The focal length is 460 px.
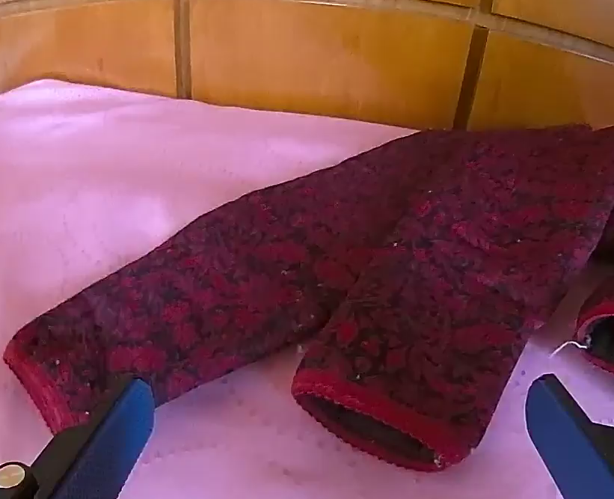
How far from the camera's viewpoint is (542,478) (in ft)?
0.587

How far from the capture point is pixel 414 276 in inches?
9.76

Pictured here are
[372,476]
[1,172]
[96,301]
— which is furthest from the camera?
[1,172]

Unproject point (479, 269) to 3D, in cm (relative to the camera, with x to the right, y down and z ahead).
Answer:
(10.1, 1.2, 25.9)

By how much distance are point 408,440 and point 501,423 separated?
0.055 metres

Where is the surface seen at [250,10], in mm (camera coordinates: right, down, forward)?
(-77, -307, 538)

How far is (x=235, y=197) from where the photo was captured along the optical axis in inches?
14.15

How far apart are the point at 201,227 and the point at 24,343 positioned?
13.7cm

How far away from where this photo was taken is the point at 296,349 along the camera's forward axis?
244 millimetres

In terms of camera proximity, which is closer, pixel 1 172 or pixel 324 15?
pixel 1 172

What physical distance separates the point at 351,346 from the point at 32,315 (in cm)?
19.4

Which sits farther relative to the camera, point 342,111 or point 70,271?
point 342,111

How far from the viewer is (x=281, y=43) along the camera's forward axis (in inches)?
22.09

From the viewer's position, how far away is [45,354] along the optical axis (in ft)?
0.672

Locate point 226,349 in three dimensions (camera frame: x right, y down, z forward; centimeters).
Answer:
(-4.0, 4.9, 22.3)

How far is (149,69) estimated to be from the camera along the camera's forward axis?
24.05 inches

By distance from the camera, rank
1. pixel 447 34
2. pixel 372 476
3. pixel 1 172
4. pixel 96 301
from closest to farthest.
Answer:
pixel 372 476, pixel 96 301, pixel 1 172, pixel 447 34

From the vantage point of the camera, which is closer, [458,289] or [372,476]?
[372,476]

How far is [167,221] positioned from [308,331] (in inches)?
5.82

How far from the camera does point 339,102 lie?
596 millimetres

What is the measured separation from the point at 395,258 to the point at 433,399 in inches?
3.40

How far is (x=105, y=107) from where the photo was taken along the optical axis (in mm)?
511

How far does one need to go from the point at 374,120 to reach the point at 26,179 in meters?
0.434
